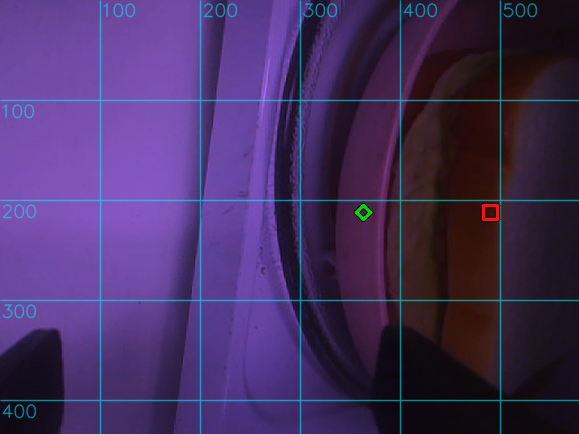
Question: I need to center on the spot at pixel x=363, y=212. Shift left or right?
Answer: Right.

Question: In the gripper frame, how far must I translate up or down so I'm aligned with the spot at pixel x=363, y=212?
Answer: Up 0.8 cm.

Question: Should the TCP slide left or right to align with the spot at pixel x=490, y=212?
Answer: Right.

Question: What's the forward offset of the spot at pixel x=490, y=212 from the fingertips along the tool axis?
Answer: 8.9 cm.

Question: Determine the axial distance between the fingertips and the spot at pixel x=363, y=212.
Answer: 7.6 cm.

